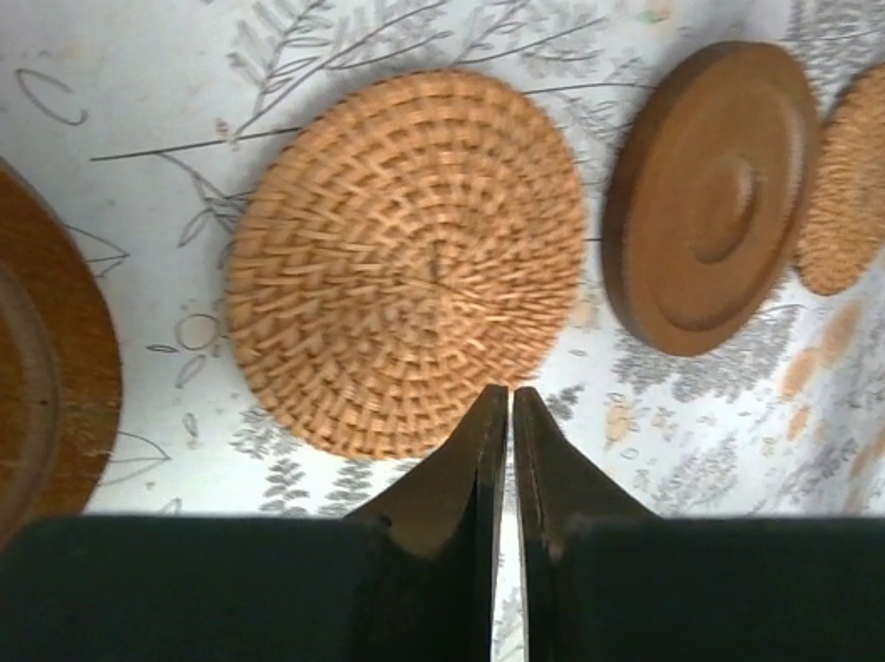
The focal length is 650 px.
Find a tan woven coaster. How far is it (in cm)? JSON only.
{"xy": [405, 271], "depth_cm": 15.5}
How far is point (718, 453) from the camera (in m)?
0.309
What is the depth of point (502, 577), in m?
0.234
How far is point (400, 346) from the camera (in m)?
0.161
